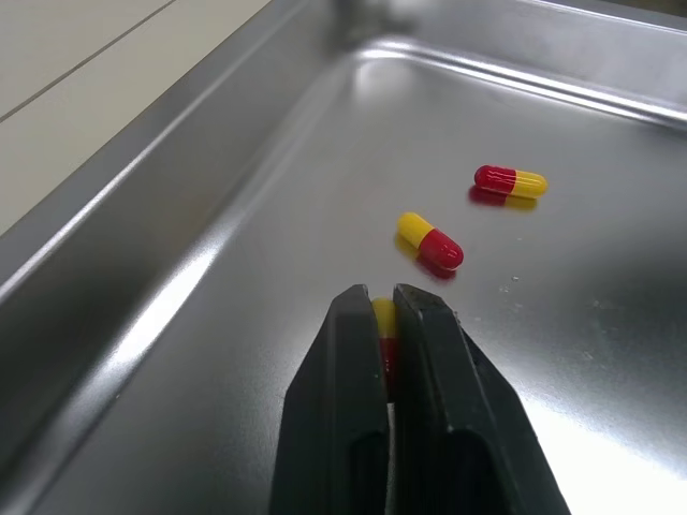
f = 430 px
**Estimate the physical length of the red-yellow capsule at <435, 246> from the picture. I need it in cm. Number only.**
2.1

